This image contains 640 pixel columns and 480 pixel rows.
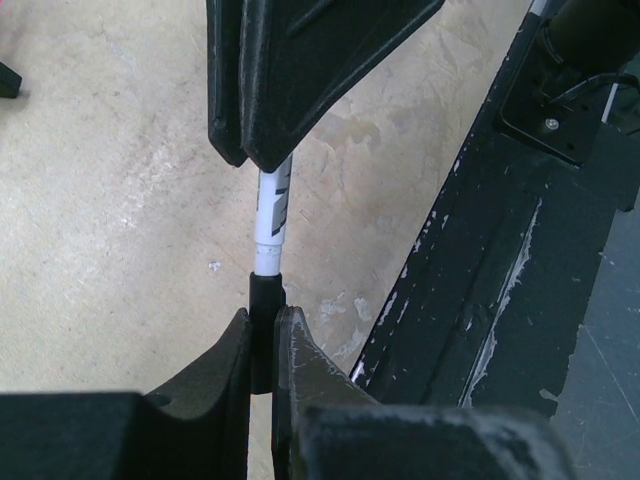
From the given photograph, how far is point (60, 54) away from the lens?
273 millimetres

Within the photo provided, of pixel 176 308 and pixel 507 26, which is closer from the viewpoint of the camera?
pixel 176 308

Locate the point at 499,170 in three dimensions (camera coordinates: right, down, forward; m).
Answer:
(0.124, -0.048, 0.304)

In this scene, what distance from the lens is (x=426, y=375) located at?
245 millimetres

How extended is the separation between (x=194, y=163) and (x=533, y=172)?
231 mm

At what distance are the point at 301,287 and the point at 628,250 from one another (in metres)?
0.222

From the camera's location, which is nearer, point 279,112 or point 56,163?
point 279,112

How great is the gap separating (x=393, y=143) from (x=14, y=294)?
247mm

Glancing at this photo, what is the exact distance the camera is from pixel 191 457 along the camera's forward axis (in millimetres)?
48

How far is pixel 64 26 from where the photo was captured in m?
0.281

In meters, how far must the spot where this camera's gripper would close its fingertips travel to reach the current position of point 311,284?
0.106

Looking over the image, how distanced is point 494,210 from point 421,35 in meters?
0.152

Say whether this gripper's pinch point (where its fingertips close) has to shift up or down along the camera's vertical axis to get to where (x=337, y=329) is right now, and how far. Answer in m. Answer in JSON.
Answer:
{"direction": "down", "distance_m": 0.026}

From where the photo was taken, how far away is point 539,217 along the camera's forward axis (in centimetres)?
29.3

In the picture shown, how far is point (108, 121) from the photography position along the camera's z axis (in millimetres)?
263

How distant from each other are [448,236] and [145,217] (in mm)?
188

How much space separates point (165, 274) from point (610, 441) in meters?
0.268

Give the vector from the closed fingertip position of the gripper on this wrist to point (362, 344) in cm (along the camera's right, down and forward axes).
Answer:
(4.1, 3.4, 10.0)

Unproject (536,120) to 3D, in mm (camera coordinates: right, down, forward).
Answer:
(155, -86, 316)

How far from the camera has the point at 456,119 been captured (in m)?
0.317

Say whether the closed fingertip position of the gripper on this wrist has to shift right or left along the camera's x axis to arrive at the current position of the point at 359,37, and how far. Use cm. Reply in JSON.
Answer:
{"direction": "right", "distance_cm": 2.8}

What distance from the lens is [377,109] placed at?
30.6 centimetres

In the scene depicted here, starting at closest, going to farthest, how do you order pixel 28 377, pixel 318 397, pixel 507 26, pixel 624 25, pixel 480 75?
pixel 318 397
pixel 28 377
pixel 624 25
pixel 480 75
pixel 507 26

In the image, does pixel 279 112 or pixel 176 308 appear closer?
pixel 279 112

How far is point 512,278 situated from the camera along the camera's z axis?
274mm

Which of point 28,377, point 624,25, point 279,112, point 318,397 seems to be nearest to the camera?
point 318,397

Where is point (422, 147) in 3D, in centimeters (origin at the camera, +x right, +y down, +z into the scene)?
(7.1, -6.4, 30.2)
